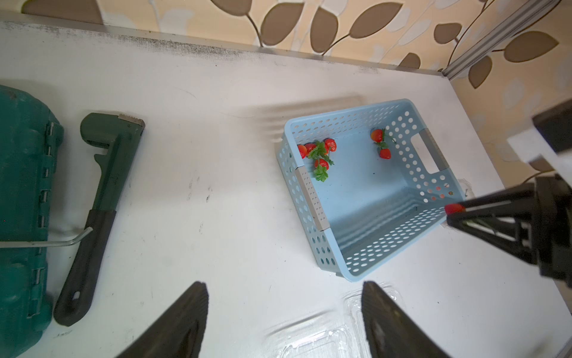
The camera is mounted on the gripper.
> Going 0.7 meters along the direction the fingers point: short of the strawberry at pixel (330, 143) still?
no
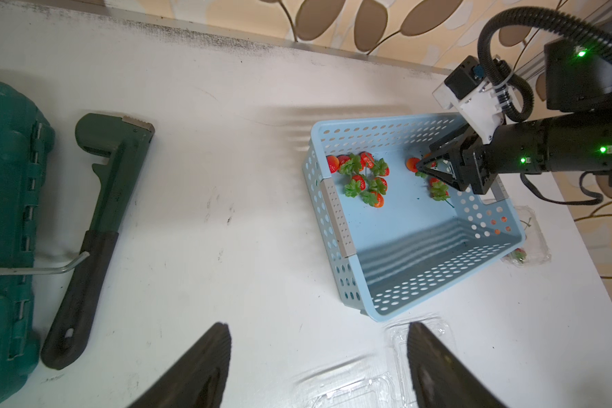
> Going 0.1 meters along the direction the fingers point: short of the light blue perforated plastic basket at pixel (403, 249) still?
yes
